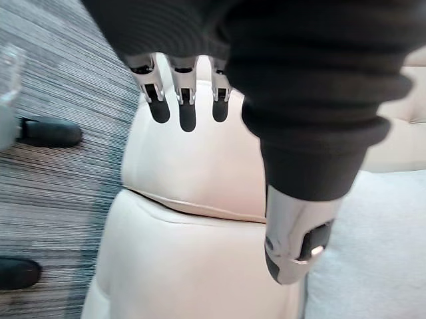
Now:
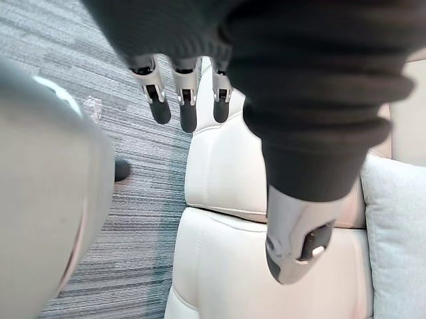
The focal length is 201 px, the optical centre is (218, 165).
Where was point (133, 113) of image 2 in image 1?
[67, 72]
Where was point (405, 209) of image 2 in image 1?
[346, 212]
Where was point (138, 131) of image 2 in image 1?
[71, 94]
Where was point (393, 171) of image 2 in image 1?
hidden
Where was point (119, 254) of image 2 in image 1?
[38, 232]
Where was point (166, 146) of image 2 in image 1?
[107, 118]
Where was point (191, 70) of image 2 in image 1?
on the gripper
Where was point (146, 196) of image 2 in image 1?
[76, 171]
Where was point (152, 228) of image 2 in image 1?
[82, 207]
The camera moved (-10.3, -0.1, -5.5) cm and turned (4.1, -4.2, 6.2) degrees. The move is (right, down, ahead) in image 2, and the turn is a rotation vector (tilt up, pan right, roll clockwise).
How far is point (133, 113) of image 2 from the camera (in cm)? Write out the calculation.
Match in image 1: (67, 72)
Lens distortion: small
Corrected for the turn = (67, 72) rotated by (-4.1, 4.2, -6.2) degrees = (85, 108)
Parallax in x = 85 - 133 = -48 px
Pixels from centre = 85 - 218 = -133 px
Depth = (focal length * move right - pixels from centre * move ahead) / parallax = (201 * (-10.3) - (-133) * (-5.5)) / (-48) = (-2070.3 - 731.5) / (-48) = -2801.8 / (-48) = 58.4 cm
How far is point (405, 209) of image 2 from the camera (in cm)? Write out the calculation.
Match in image 1: (346, 212)
Lens distortion: small
Corrected for the turn = (346, 212) rotated by (-4.1, 4.2, -6.2) degrees = (376, 214)
Parallax in x = 376 - 405 = -29 px
Pixels from centre = 376 - 218 = 158 px
Depth = (focal length * move right - pixels from centre * move ahead) / parallax = (201 * (-10.3) - 158 * (-5.5)) / (-29) = (-2070.3 - (-869)) / (-29) = -1201.3 / (-29) = 41.4 cm
